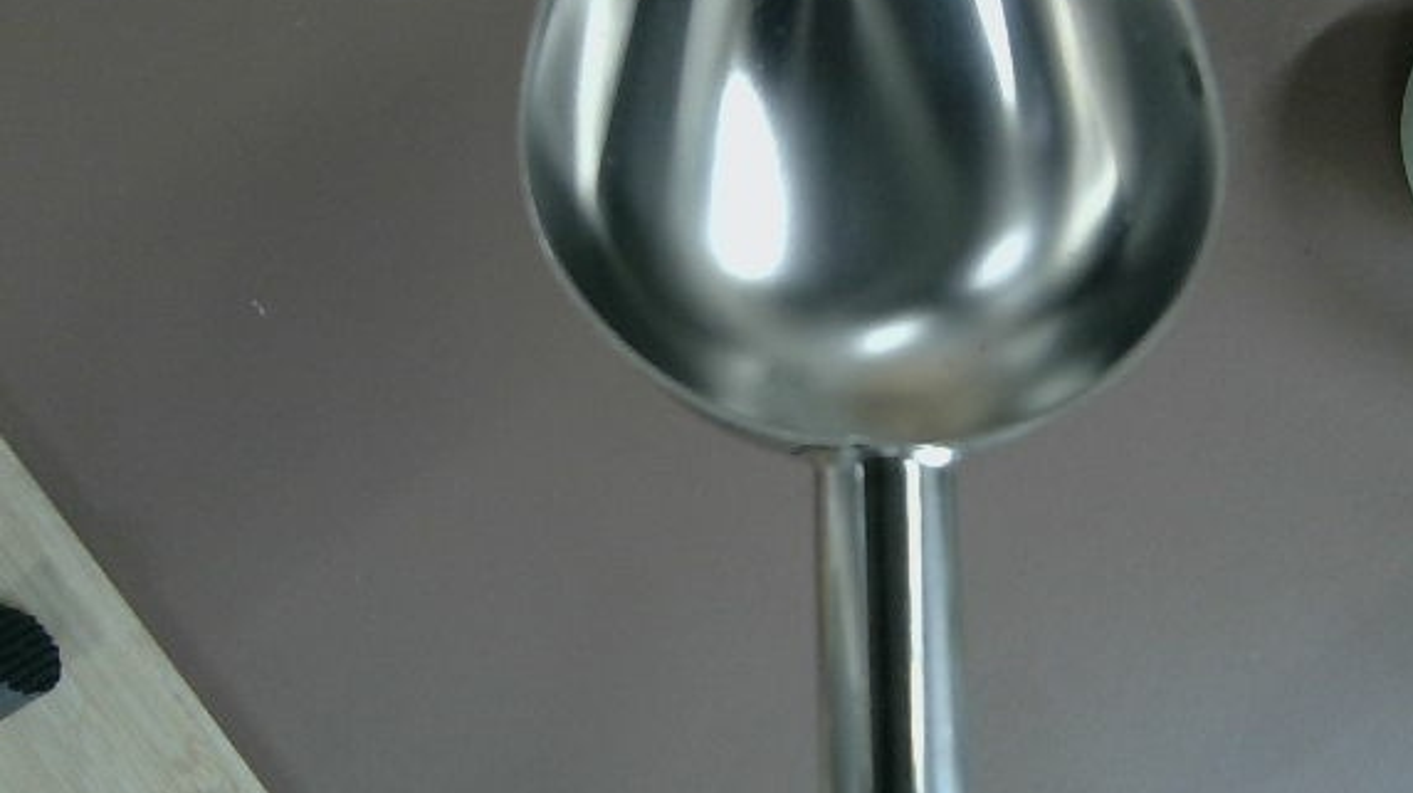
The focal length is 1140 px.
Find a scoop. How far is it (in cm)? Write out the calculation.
Position in the image: (870, 124)
Endpoints: (569, 279), (1184, 279)
Span in the image = 1184 - 569 = 615 px
Real span: about 7.3 cm
Depth = focal length * real span / span in the image = 1140 * 7.3 / 615 = 13.5 cm
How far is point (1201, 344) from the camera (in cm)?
41.1
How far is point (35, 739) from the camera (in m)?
0.360
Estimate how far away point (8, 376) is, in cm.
37.6
